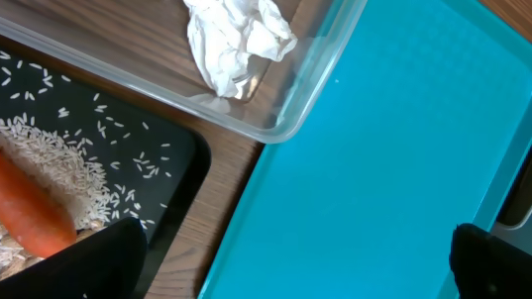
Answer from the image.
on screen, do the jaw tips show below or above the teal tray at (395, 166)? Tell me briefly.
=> In the camera image, the jaw tips are below the teal tray at (395, 166).
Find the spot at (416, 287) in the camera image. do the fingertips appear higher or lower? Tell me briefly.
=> In the camera image, the fingertips appear higher than the spot at (416, 287).
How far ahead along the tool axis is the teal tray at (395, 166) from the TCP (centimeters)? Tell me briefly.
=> Approximately 21.9cm.
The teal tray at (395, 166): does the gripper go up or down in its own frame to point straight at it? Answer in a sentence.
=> Move the gripper down.
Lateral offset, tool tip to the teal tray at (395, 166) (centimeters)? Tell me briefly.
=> For the teal tray at (395, 166): 10.4cm right.
